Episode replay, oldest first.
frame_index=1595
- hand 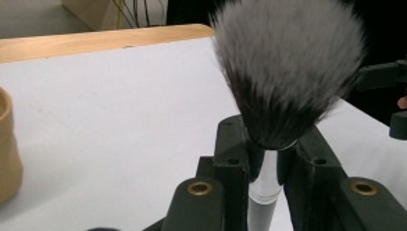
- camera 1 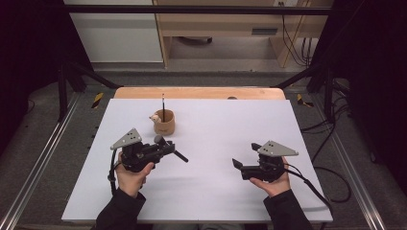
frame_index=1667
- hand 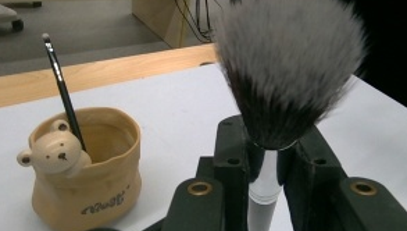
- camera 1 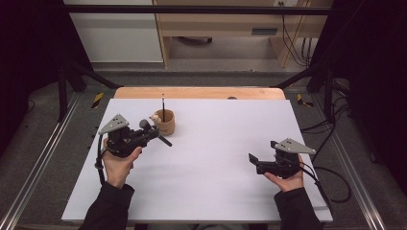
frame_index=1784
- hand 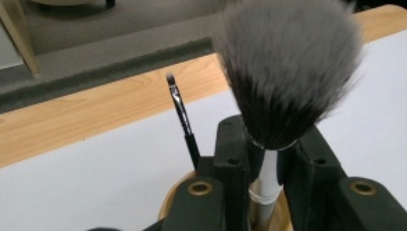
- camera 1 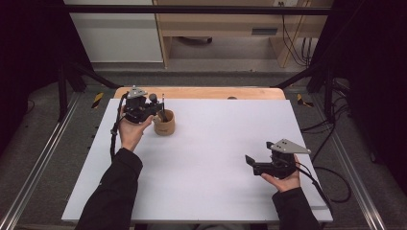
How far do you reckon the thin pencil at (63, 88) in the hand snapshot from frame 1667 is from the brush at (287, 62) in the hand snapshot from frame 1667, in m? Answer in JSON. {"value_m": 0.225}
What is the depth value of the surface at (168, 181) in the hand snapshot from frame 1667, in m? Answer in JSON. {"value_m": 0.312}
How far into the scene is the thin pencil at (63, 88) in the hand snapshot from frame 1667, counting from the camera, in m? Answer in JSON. {"value_m": 0.247}
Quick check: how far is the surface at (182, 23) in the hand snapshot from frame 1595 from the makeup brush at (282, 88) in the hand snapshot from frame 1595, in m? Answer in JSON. {"value_m": 1.584}
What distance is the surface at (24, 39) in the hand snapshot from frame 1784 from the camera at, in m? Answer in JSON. {"value_m": 1.301}
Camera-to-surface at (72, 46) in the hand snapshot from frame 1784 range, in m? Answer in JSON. {"value_m": 1.494}
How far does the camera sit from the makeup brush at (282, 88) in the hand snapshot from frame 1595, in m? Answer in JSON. {"value_m": 0.065}
